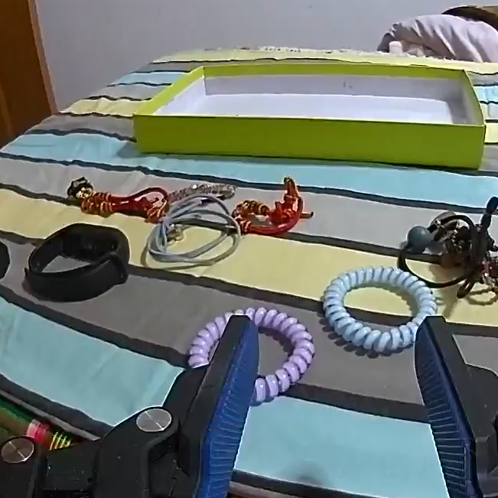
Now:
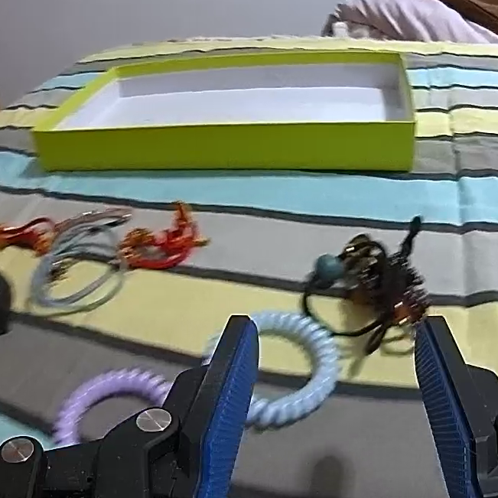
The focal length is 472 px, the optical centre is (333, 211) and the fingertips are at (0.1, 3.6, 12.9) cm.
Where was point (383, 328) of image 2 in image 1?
[470, 282]
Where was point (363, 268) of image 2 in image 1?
[450, 237]
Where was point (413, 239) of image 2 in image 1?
[491, 216]
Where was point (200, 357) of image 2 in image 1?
[317, 302]
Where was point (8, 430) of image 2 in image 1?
[131, 364]
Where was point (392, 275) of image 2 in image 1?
[477, 239]
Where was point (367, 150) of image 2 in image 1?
[441, 149]
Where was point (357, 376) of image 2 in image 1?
[449, 318]
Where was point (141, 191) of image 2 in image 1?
[241, 172]
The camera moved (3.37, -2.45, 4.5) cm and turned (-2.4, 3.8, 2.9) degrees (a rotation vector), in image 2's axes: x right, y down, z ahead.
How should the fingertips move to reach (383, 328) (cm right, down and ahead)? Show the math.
Match in image 1: (470, 282)
Lens distortion: small
Corrected for the turn = (470, 282) rotated by (2.4, -3.8, -2.9) degrees = (439, 255)
Parallax in y = 255 - 328 = -73 px
Pixels from centre = 255 - 211 = 44 px
Depth = (focal length * move down - pixels from centre * move ahead) / parallax = (472 * (-2.45) - 44 * 4.5) / (-73) = (-1156.4 - 198) / (-73) = -1354.4 / (-73) = 18.6 cm
Right of the camera = (x - centre x) * depth / focal length = (383 - 333) * 18.6 / 472 = 2.0 cm
Down from the camera = (y - centre y) * depth / focal length = (328 - 211) * 18.6 / 472 = 4.6 cm
Offset = (right, down, depth) - fingertips = (2.0, 4.6, 18.6) - (0.1, 3.6, 12.9) = (1.9, 1.0, 5.7) cm
Would the fingertips close on that exact spot? no
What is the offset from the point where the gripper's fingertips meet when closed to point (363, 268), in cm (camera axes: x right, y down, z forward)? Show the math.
Match in image 1: (450, 237)
Lens distortion: small
Corrected for the turn = (450, 237) rotated by (2.4, -3.8, -2.9) degrees = (418, 212)
Parallax in y = 212 - 268 = -56 px
Pixels from centre = 212 - 211 = 1 px
Depth = (focal length * move down - pixels from centre * move ahead) / parallax = (472 * (-2.45) - 1 * 4.5) / (-56) = (-1156.4 - 4.5) / (-56) = -1160.9 / (-56) = 20.7 cm
Right of the camera = (x - centre x) * depth / focal length = (363 - 333) * 20.7 / 472 = 1.3 cm
Down from the camera = (y - centre y) * depth / focal length = (268 - 211) * 20.7 / 472 = 2.5 cm
Offset = (right, down, depth) - fingertips = (1.3, 2.5, 20.7) - (0.1, 3.6, 12.9) = (1.2, -1.1, 7.8) cm
Would the fingertips close on that exact spot? no
